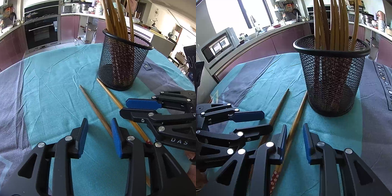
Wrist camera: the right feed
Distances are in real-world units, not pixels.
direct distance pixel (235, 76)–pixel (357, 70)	41 centimetres
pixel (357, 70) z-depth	8 centimetres
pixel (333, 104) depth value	11 centimetres
